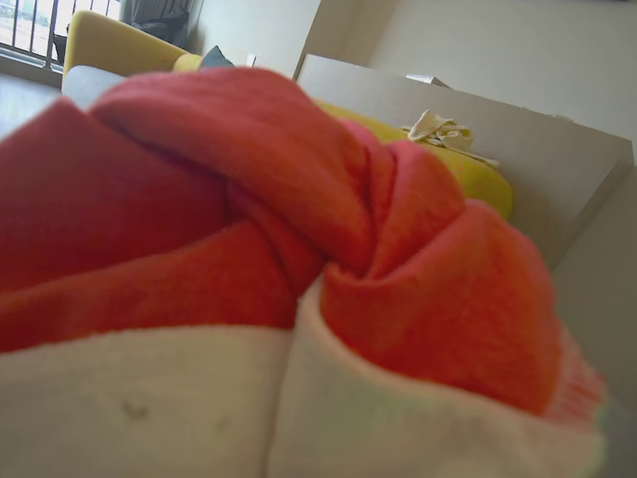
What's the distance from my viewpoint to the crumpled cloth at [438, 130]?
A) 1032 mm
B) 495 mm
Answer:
A) 1032 mm
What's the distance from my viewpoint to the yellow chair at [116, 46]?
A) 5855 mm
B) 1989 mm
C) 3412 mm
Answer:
B) 1989 mm
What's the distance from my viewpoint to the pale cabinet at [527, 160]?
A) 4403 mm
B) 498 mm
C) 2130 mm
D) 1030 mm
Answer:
D) 1030 mm
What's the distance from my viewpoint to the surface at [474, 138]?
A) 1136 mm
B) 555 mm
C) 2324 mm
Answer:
A) 1136 mm
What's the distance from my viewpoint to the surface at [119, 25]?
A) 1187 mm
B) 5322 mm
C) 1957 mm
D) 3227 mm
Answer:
C) 1957 mm
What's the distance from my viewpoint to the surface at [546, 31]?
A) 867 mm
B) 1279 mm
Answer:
B) 1279 mm
